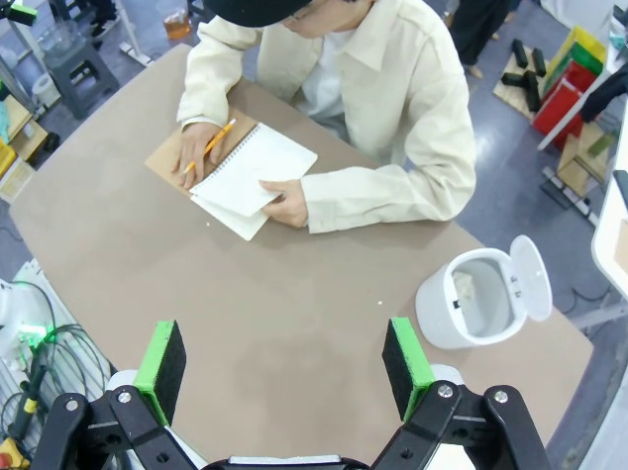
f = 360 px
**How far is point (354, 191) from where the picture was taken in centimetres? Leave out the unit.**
57.9

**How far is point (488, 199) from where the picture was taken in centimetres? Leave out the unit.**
168.3

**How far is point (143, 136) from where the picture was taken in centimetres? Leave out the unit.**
68.5

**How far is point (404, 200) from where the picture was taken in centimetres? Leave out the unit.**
57.6

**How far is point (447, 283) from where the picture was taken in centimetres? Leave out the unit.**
46.1

